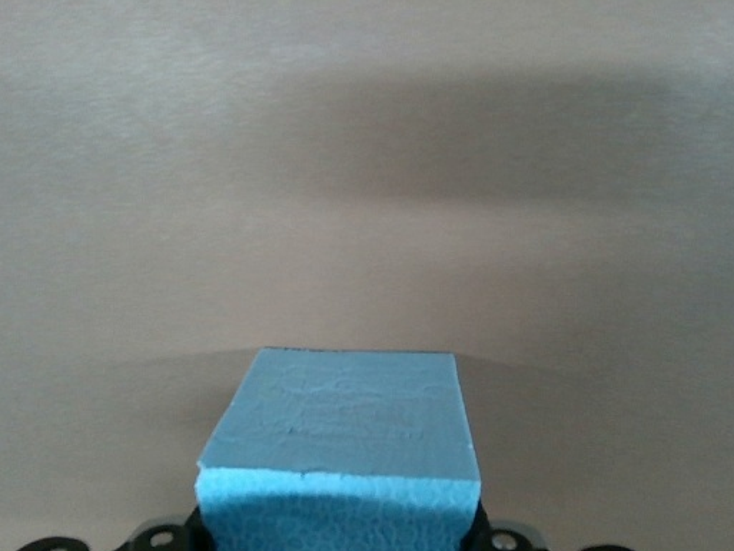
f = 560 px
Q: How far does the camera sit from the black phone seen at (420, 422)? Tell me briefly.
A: I can't tell, because I don't see any black phone.
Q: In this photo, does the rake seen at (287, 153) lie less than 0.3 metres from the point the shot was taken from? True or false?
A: This image doesn't seem to have a rake in it.
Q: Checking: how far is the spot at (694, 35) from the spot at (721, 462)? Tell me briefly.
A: Approximately 0.129 metres.
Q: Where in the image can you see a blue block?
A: (335, 440)
